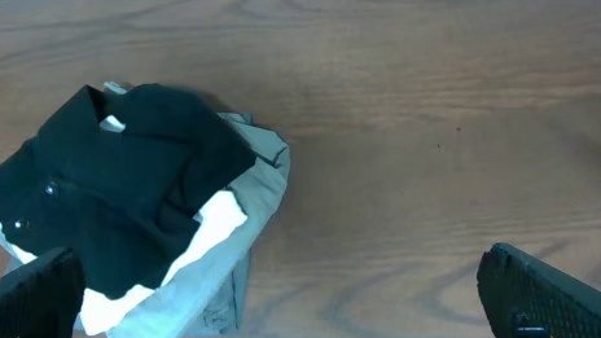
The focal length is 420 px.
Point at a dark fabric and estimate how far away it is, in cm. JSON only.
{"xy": [100, 191], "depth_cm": 40.1}
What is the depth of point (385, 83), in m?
0.605
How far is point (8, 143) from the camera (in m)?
0.595
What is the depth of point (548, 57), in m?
0.609
